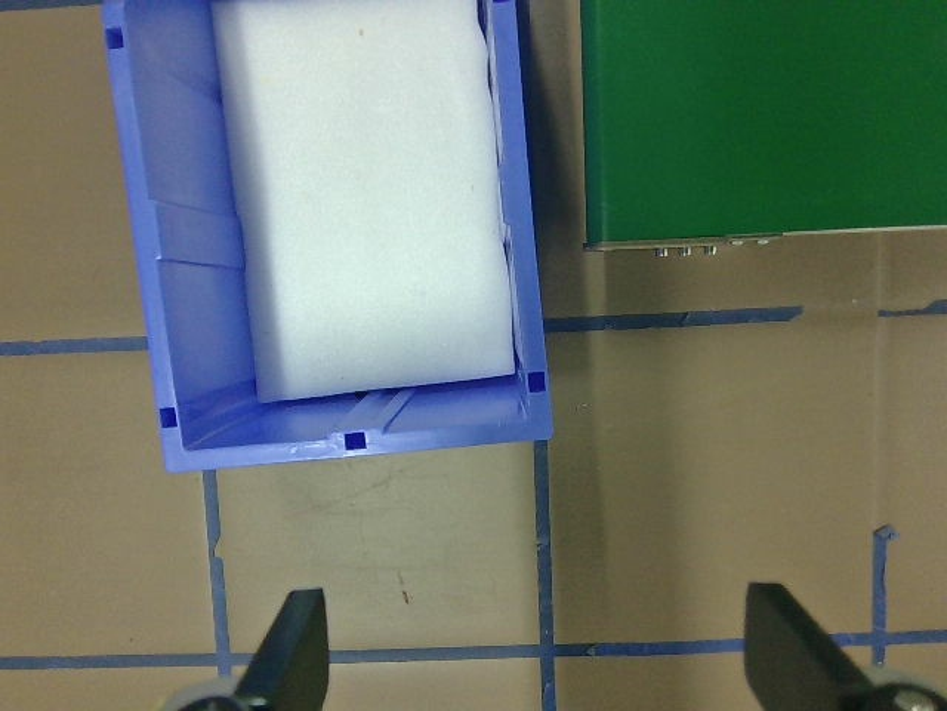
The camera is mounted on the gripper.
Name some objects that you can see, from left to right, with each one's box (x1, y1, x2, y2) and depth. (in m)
- blue plastic bin: [102, 0, 552, 471], 0.370 m
- white foam sheet: [213, 0, 513, 401], 0.437 m
- green box: [582, 0, 947, 247], 0.394 m

